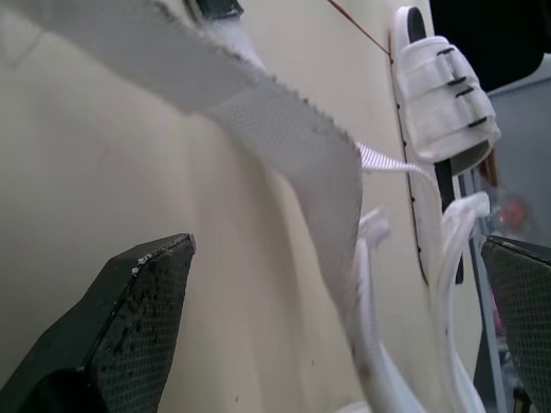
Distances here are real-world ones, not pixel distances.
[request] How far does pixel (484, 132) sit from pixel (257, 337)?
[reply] around 30.0 cm
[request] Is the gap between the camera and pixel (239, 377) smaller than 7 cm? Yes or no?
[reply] no
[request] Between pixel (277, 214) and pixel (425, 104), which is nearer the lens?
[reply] pixel (277, 214)
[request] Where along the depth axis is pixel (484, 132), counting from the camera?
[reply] around 34.5 cm
